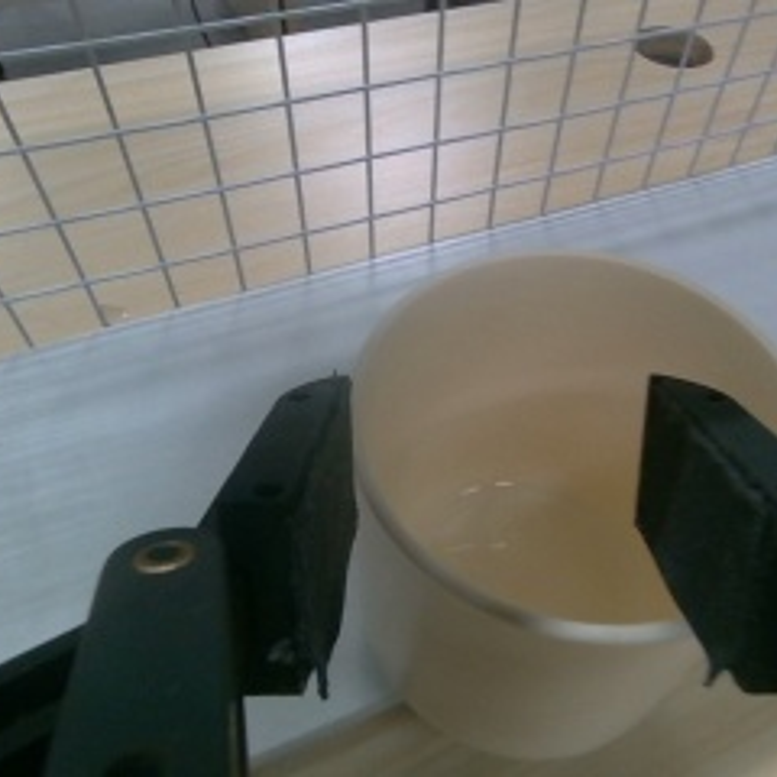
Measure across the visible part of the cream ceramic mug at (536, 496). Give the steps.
Physical size ≈ 11.1 cm
Edges: (373, 645), (737, 314)
Size in pixels = sqrt((737 - 373)^2 + (645 - 314)^2) = 492 px
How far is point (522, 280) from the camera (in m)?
0.164
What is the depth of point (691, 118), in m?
0.371
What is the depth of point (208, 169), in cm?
33.1
